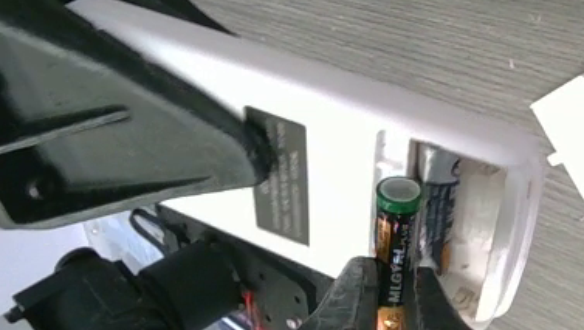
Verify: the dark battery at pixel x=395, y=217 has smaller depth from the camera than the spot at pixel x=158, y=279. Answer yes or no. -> yes
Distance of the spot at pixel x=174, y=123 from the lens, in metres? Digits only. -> 0.165
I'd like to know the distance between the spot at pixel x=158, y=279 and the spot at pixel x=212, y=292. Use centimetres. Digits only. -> 3.9
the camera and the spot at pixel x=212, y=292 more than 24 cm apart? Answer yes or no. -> yes
